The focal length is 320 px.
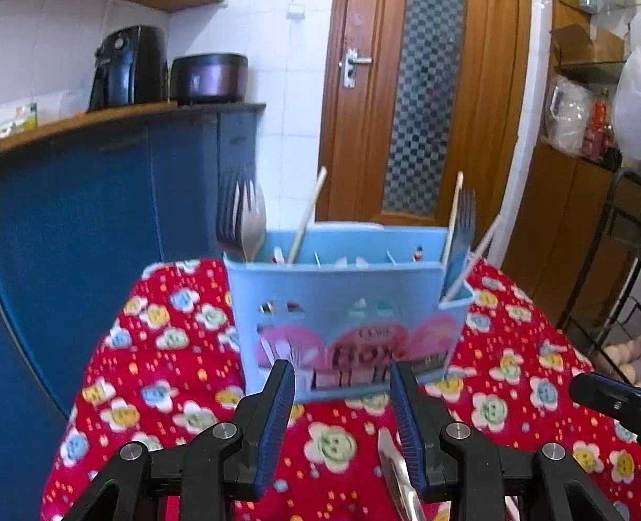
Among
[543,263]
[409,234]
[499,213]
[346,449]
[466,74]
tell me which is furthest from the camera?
[499,213]

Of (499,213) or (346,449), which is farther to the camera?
(499,213)

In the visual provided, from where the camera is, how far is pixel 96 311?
53.3 centimetres

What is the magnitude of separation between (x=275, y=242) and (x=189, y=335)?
0.542 feet

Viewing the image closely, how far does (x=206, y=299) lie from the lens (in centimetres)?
38.9

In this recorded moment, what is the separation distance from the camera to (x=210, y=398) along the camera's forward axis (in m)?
0.258

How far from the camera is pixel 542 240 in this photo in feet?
3.248

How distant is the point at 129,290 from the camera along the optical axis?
0.646 m

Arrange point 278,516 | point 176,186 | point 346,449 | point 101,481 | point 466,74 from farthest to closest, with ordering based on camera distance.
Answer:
point 466,74
point 176,186
point 346,449
point 278,516
point 101,481

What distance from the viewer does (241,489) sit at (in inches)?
2.37

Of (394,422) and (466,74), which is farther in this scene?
(466,74)

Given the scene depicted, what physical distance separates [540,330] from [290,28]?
1409 mm

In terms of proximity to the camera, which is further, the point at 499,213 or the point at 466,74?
the point at 499,213

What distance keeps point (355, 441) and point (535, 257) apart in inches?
45.10

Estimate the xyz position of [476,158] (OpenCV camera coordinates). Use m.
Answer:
(0.680, -0.467, 1.261)

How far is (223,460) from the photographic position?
65mm

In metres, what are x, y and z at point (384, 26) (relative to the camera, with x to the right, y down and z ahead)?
(0.236, -0.974, 1.056)

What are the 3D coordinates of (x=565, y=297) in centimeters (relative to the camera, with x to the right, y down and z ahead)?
(78.8, 10.5, 82.0)

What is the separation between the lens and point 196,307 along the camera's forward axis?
37.3 centimetres

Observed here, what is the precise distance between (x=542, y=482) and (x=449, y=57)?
1463 millimetres

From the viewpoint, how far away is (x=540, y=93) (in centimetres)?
101.3

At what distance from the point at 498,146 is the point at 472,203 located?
126.1 cm

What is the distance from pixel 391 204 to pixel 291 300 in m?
1.290
